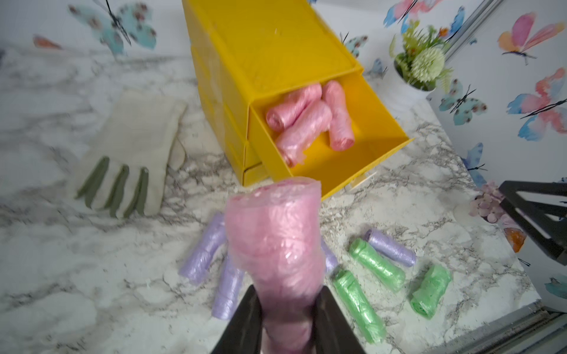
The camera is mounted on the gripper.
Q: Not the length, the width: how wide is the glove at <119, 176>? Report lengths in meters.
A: 0.138 m
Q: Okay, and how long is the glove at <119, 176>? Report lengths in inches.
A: 9.3 in
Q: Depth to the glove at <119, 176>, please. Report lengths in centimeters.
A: 34.3 cm
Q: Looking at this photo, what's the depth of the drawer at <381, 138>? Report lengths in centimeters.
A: 30.0 cm
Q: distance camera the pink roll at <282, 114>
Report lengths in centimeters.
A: 25.1 cm
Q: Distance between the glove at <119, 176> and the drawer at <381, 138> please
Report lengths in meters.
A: 0.437 m
